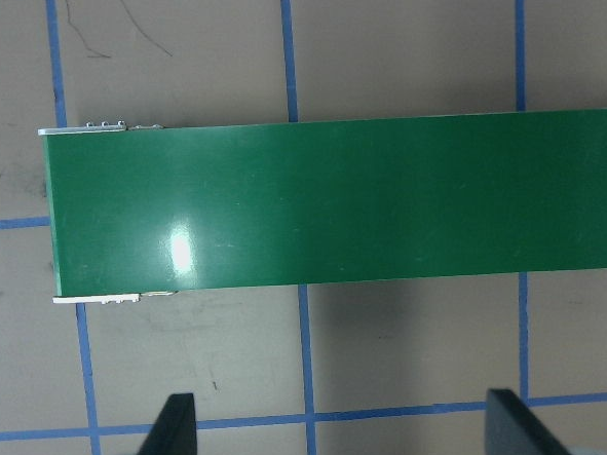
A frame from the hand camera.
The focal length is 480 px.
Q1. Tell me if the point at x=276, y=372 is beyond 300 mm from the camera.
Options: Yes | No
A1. Yes

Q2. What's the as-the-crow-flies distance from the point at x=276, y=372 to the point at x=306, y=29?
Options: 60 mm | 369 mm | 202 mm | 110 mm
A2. 369 mm

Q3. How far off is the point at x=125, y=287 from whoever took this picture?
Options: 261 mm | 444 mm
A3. 444 mm

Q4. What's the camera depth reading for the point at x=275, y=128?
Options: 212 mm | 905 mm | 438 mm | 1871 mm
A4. 438 mm

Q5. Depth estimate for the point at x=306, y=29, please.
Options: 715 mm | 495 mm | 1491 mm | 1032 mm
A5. 495 mm

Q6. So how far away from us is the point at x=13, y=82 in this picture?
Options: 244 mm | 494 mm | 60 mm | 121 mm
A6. 494 mm

